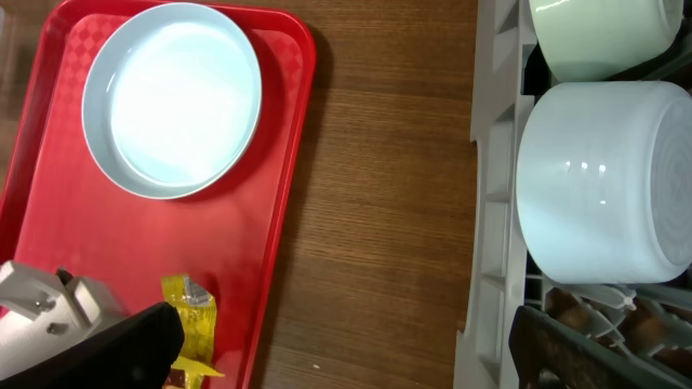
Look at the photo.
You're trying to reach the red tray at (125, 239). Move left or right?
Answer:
left
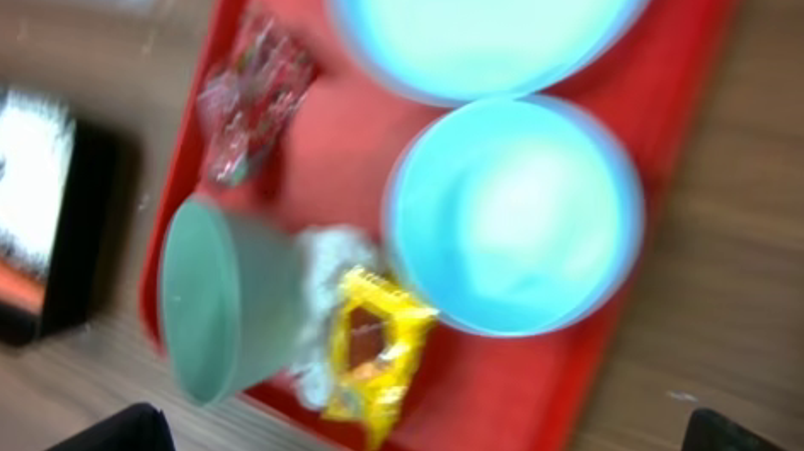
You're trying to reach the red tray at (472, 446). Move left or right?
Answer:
right
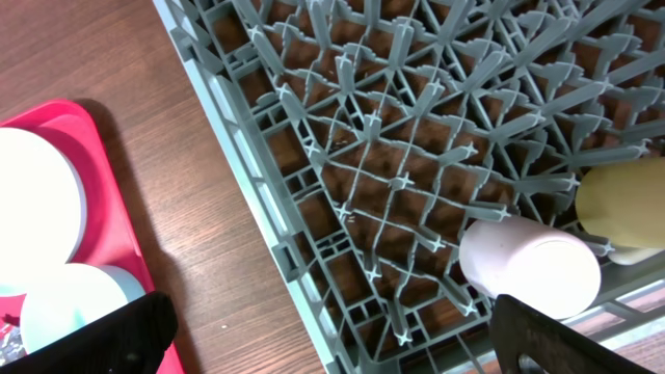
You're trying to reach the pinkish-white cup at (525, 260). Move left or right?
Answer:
right
